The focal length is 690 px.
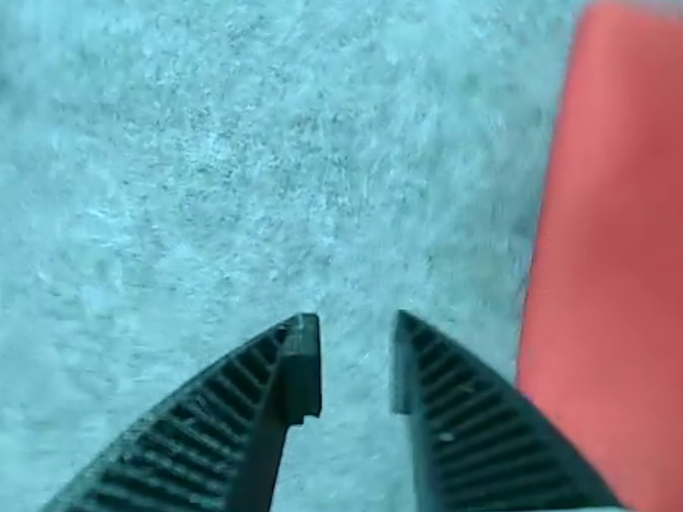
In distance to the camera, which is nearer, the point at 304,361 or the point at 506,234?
the point at 304,361

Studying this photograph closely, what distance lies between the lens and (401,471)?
0.673 feet

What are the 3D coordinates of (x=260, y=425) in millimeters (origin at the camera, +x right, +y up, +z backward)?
(-12, -25, -103)

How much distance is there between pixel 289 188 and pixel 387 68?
0.04m

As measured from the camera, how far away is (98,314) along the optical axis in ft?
0.67

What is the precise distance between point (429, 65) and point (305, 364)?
11.2 cm

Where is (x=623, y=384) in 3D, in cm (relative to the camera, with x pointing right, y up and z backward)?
(7.7, -3.5, -19.1)

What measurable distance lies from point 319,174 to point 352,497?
0.10 metres

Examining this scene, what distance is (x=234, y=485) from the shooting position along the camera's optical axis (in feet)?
0.29

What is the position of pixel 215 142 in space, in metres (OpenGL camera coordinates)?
(-0.037, 0.033, -0.200)

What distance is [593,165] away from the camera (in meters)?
0.19

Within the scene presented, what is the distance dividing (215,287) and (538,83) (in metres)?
0.11

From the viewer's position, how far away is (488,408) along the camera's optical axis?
3.98 inches

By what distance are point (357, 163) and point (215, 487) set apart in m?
0.13

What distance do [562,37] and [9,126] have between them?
0.16 meters

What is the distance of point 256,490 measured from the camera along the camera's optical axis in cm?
10.1

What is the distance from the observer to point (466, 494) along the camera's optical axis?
0.279ft

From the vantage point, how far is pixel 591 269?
19.0 cm

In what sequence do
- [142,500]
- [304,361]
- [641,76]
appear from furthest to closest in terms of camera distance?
1. [641,76]
2. [304,361]
3. [142,500]

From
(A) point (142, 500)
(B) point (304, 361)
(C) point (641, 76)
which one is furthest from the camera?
(C) point (641, 76)

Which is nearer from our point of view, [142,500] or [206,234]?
[142,500]

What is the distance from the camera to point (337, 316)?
0.20 meters

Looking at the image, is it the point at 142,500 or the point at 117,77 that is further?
the point at 117,77
